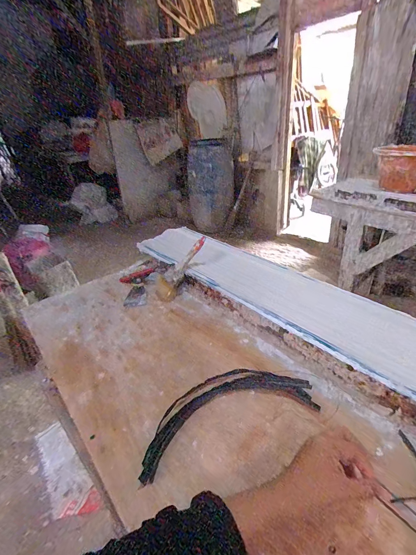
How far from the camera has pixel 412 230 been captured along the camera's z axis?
46.73 inches

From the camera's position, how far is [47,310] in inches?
29.98

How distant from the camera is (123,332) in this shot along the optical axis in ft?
2.20

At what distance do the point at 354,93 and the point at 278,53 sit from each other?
71.0 cm

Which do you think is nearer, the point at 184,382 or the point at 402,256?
the point at 184,382

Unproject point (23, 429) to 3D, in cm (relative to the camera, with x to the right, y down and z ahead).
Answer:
(-87.7, 72.4, 134.9)

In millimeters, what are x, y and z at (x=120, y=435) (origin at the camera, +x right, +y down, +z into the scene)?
(-139, 253, 452)

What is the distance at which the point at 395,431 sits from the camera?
0.43 metres

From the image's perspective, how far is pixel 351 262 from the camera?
4.767ft

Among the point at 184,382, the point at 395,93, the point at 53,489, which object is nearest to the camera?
the point at 184,382

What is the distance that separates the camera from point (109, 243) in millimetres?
2700

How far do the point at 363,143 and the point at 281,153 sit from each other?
0.77m

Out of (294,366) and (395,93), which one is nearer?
(294,366)

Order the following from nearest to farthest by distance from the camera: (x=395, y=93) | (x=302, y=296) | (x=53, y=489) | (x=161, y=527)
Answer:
(x=161, y=527)
(x=302, y=296)
(x=53, y=489)
(x=395, y=93)

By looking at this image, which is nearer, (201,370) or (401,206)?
(201,370)

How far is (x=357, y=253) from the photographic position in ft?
4.58

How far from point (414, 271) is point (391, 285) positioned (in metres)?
0.17

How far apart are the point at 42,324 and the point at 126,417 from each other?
388 mm

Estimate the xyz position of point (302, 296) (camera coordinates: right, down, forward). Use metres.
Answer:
(0.219, 0.043, 0.657)

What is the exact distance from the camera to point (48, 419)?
4.608ft

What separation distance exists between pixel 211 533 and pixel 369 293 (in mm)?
2232

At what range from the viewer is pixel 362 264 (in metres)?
1.41
